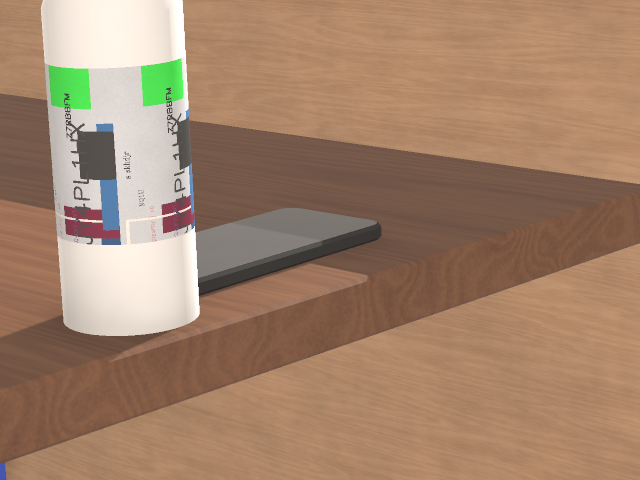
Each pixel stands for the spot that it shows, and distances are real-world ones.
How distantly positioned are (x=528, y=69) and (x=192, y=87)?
0.383 meters

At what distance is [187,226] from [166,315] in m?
0.039

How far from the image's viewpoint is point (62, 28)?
769mm

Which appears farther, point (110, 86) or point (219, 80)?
point (219, 80)

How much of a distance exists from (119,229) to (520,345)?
0.727m

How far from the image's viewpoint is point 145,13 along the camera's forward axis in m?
0.766

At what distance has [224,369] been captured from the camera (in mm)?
813

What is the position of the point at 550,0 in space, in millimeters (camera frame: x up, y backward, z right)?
(177, -1376, 170)

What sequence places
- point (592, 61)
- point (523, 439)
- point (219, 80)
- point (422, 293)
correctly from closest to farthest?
point (422, 293), point (592, 61), point (523, 439), point (219, 80)

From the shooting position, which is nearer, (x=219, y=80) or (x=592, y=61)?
(x=592, y=61)

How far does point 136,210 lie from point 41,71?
1.069 m

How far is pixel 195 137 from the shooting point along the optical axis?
1.238 metres

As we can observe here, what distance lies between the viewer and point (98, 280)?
79.0 cm

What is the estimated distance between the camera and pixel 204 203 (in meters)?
1.041

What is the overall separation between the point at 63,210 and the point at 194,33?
88.0 cm

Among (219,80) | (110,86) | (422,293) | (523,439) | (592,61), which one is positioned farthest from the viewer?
(219,80)

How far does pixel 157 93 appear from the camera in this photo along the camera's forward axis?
2.545 ft

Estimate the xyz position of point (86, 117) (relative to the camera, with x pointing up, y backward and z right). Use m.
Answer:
(0.051, -0.773, -0.097)

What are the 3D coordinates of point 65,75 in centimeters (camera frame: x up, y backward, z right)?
(6.8, -77.3, -10.6)

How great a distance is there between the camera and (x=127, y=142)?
0.774 meters

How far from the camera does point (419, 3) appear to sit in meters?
1.465

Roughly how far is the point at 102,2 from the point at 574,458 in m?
0.790

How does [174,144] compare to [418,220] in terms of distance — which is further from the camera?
[418,220]
